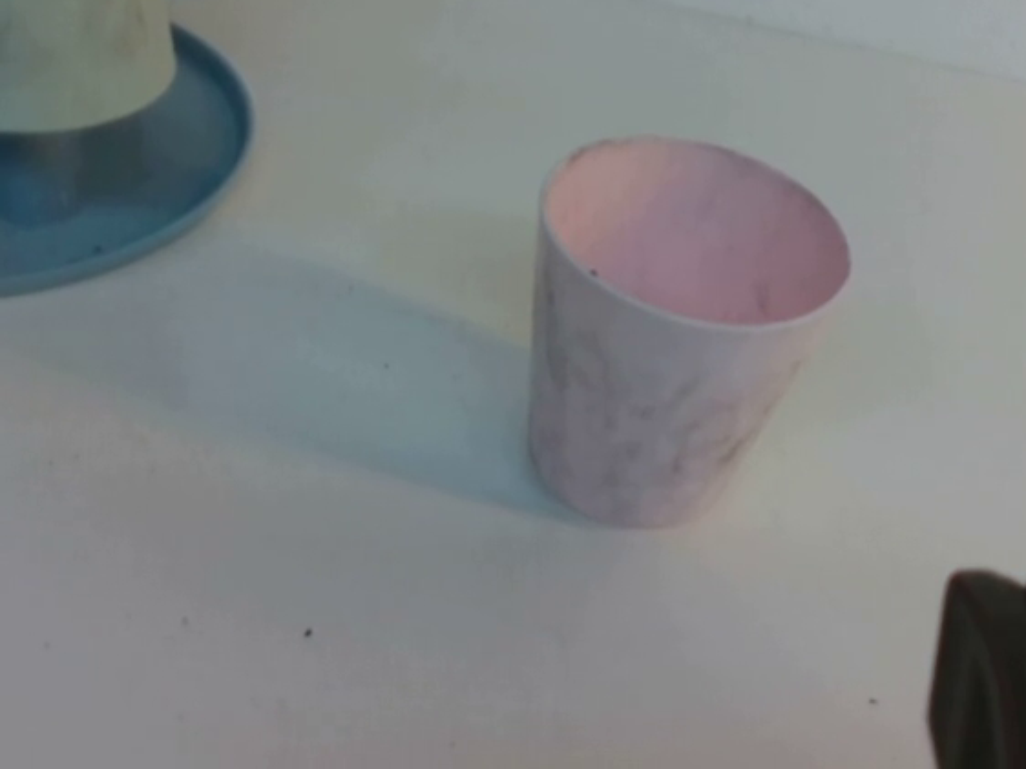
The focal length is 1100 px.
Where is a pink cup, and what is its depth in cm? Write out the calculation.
Pixel: (690, 271)
Opposite edges: (673, 522), (703, 145)
Apparent span = sqrt((703 - 673)^2 + (522 - 145)^2) = 378 px
Actual span ≈ 9.6 cm
Distance from the camera = focal length * actual span / apparent span = 1100 * 9.6 / 378 = 27.9 cm
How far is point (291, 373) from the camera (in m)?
0.298
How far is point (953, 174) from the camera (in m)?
0.417
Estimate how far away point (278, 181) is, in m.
0.349
